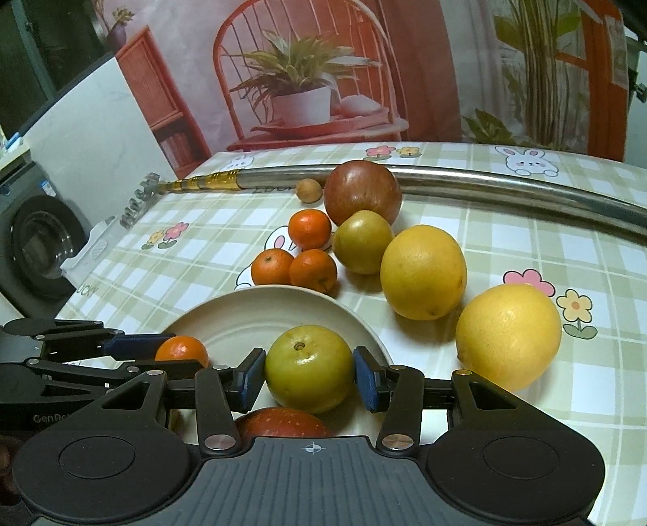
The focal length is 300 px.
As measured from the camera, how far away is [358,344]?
0.165 metres

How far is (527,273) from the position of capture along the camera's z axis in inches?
7.07

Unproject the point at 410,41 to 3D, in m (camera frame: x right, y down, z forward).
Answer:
(0.179, -0.434, 0.391)

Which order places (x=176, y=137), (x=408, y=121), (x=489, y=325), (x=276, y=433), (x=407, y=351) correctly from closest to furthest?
(x=276, y=433) → (x=489, y=325) → (x=407, y=351) → (x=408, y=121) → (x=176, y=137)

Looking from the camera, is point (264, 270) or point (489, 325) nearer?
point (489, 325)

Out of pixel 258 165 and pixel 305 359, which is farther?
pixel 258 165

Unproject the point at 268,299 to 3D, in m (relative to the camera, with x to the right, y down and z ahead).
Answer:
(-0.029, 0.011, 0.211)

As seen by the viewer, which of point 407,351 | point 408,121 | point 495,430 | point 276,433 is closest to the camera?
point 495,430

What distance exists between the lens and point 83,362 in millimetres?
256

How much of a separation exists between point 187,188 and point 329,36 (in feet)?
1.301

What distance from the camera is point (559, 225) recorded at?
195 mm

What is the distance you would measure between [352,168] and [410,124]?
41.2 cm

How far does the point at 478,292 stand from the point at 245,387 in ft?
0.540

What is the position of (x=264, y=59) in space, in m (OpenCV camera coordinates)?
(-0.098, -0.476, 0.510)

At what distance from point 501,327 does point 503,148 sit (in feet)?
1.054

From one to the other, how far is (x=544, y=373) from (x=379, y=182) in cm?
18.0

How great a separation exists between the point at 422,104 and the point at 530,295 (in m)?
0.524

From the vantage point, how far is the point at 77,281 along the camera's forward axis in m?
0.912

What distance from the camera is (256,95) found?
0.591 metres

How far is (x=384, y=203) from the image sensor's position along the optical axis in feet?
0.737

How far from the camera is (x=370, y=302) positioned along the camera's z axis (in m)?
0.210

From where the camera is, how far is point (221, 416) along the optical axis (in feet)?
0.218

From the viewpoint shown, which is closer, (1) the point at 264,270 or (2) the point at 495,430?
(2) the point at 495,430
